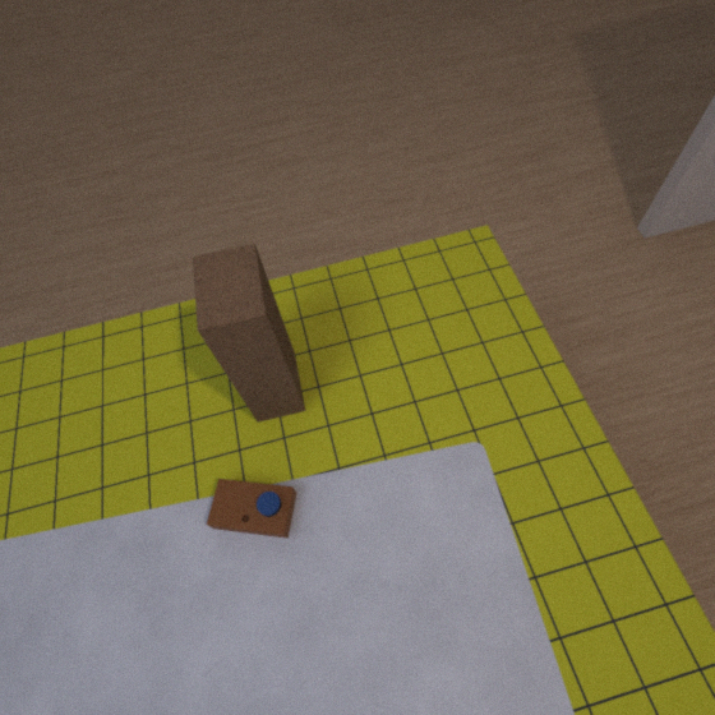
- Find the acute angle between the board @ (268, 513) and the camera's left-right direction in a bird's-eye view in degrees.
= 7
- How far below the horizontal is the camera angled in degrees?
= 60
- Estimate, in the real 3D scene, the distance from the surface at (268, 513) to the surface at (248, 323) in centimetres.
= 16.7
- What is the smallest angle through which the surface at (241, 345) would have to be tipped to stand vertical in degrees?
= 0
